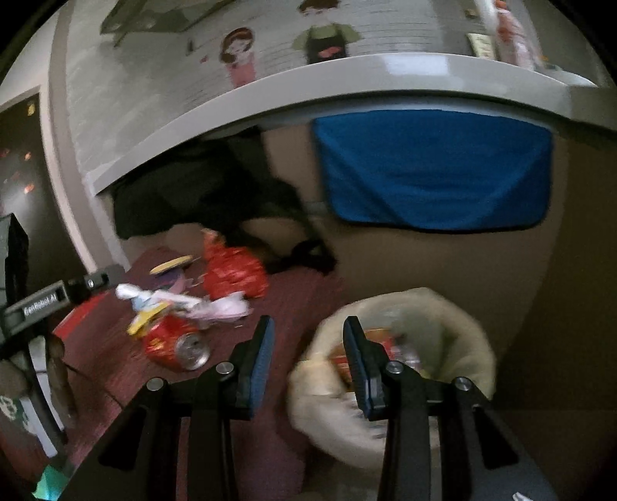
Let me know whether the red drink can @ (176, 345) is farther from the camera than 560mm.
no

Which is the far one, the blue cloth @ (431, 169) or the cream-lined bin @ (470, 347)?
the blue cloth

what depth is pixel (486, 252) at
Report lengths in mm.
approx. 293mm

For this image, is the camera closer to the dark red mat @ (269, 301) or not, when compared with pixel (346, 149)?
no

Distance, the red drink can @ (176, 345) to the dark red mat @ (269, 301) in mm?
approx. 166mm

